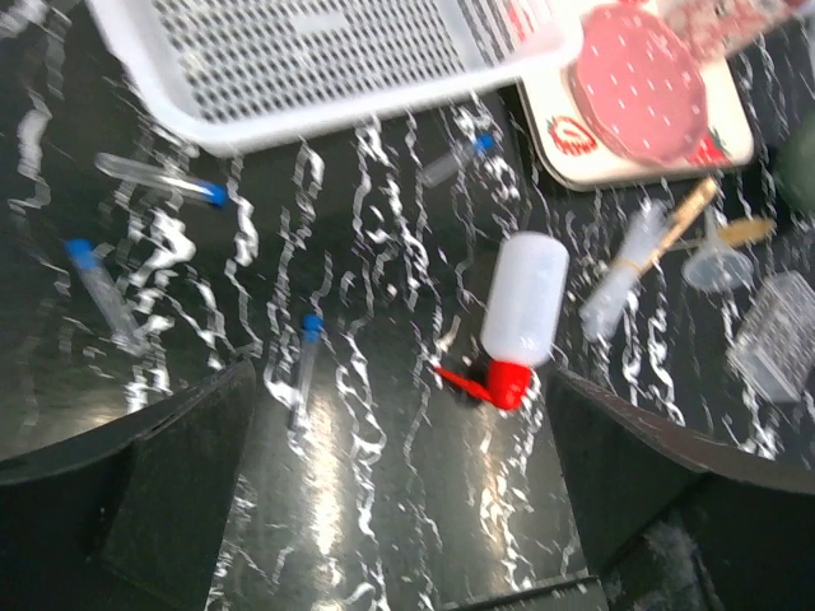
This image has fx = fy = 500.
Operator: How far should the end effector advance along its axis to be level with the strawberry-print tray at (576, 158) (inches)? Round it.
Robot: The gripper's remaining advance to be level with the strawberry-print tray at (576, 158) is 15 in.
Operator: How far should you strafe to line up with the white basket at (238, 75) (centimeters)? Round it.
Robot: The left-right offset of the white basket at (238, 75) with respect to the end effector is 14 cm left.
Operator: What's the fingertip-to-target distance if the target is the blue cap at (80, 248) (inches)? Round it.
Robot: The distance separating the blue cap at (80, 248) from the fingertips is 12 in.
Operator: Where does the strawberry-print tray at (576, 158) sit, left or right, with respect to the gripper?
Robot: With the gripper as reference, the strawberry-print tray at (576, 158) sits to the right.
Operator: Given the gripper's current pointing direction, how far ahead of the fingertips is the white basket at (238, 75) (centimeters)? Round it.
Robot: Ignoring sideways offset, the white basket at (238, 75) is ahead of the fingertips along the gripper's axis by 32 cm.
